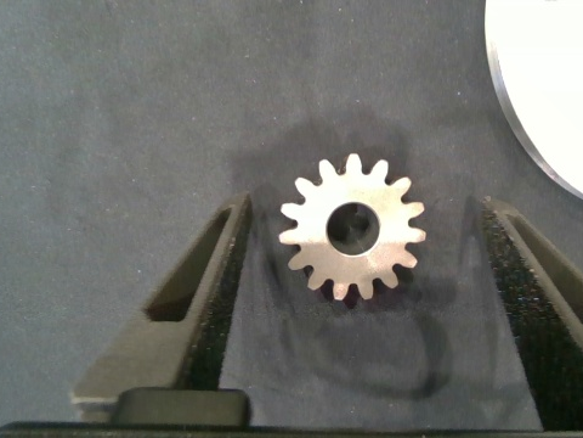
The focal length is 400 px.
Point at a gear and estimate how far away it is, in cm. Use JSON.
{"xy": [352, 232], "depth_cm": 13.3}
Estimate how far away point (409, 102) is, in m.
0.131
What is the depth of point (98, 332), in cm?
13.6
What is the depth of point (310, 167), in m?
0.131
